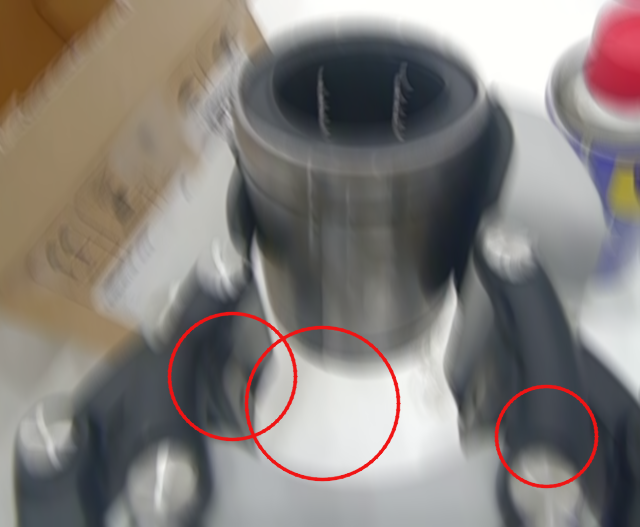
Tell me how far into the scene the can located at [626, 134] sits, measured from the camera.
190 millimetres or so.
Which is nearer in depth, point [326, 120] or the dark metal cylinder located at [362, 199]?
Closer: the dark metal cylinder located at [362, 199]
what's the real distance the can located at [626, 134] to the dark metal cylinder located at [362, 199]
162 millimetres
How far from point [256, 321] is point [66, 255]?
Best guess: 241 millimetres.
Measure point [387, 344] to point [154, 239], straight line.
It comes to 260 millimetres.
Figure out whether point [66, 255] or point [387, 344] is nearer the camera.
Point [387, 344], it seems.
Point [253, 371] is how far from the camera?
Somewhere near 98 millimetres.
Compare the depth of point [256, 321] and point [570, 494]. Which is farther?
Point [256, 321], I'd say.
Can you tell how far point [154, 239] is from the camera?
Approximately 348 millimetres.
